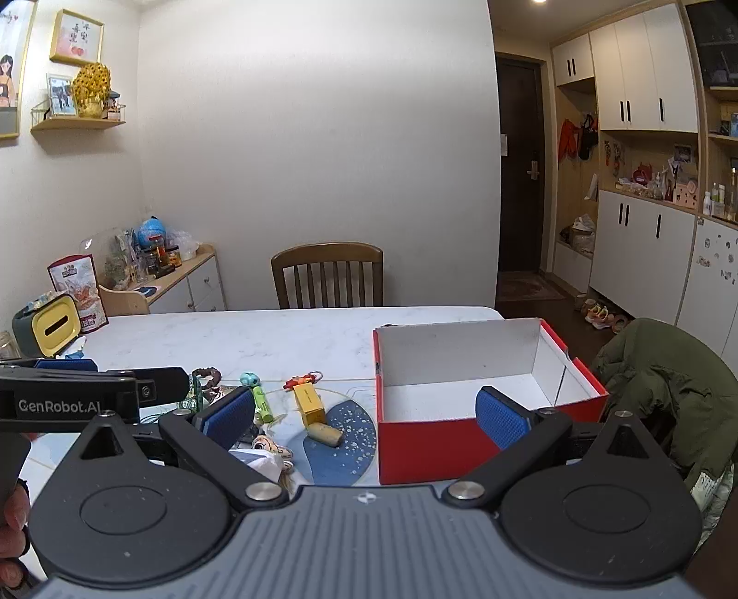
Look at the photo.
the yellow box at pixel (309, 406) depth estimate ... 18.9 inches
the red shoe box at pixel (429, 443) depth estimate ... 13.6 inches
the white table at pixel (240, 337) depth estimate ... 29.5 inches
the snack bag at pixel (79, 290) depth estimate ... 29.3 inches
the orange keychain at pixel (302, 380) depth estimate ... 22.3 inches
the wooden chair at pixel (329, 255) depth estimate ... 54.3 inches
